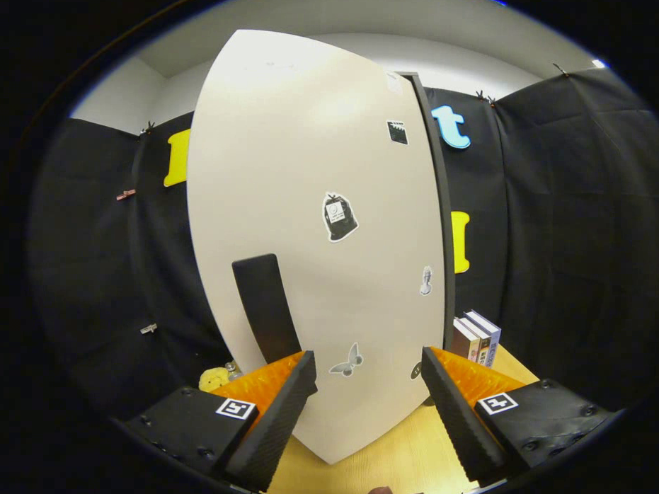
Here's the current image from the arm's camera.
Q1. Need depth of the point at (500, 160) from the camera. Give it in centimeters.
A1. 76.6 centimeters

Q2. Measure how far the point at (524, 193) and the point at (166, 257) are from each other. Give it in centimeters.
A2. 151.2 centimeters

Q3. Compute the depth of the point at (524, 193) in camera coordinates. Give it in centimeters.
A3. 71.4 centimeters

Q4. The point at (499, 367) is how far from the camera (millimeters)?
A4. 510 millimeters

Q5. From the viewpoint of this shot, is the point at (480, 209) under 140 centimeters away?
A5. yes

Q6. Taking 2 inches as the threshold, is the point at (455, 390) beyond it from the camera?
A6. yes

